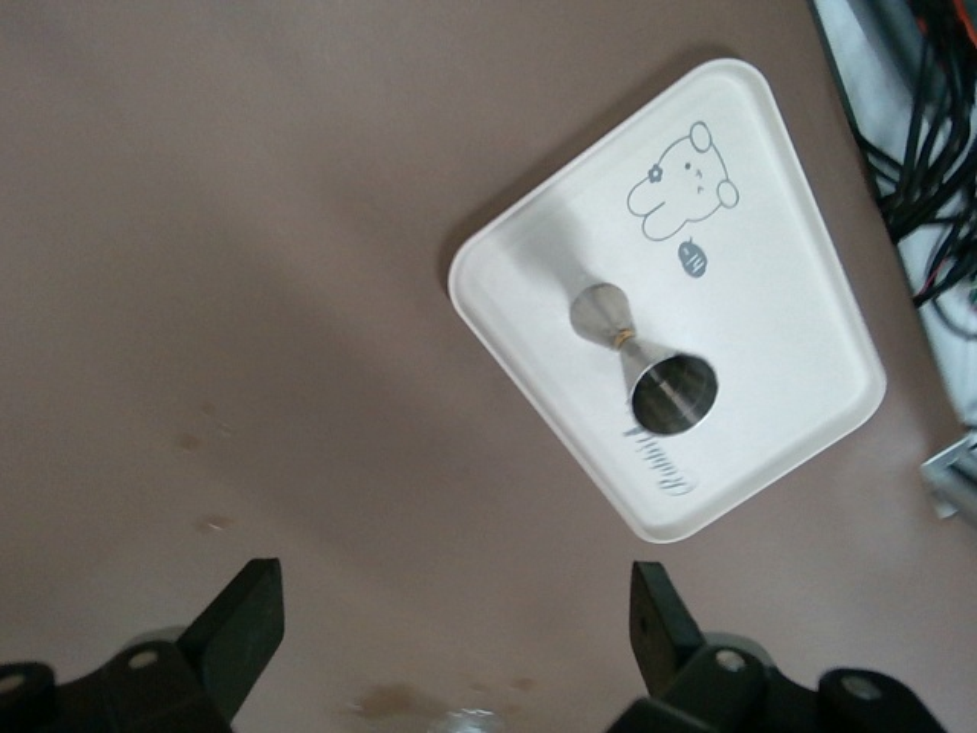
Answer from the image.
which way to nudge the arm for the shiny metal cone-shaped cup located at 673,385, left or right right
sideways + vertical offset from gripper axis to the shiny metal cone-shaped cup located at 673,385 right: 10.0 cm; up: 4.4 cm
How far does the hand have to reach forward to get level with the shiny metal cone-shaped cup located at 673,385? 13.5 cm
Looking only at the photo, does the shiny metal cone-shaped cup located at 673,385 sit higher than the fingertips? yes
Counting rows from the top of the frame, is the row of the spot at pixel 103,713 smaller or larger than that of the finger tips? larger
